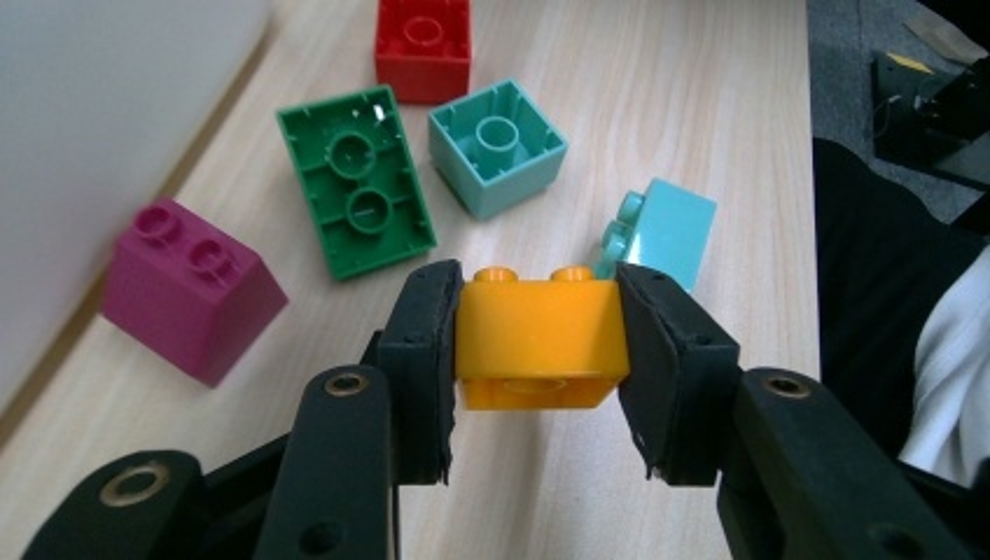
The red brick located at x=423, y=45 is fixed. To meet it, should the orange brick located at x=538, y=337 go farther from the camera or closer to the camera? Reply with one of those two words. Format: JSON
Answer: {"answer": "farther"}
The green brick located at x=358, y=180 is the goal; which way does the orange brick located at x=538, y=337 move relative to the camera: farther or closer? Format: JSON
Answer: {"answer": "farther"}
Is the width of the green brick located at x=358, y=180 shorter than 2 centimetres? Format: JSON
Answer: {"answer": false}
When the magenta brick located at x=192, y=285 is moved to the teal brick located at x=498, y=143, does it go right or left in the photo? Format: JSON
Answer: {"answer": "right"}
Is the green brick located at x=358, y=180 to the right of the light blue brick located at x=666, y=229 or to the left of it, in the image? Format: JSON
Answer: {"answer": "left"}
left or right: which way does the magenta brick located at x=192, y=285 go to reach the orange brick located at x=538, y=337? Format: JSON
Answer: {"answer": "right"}
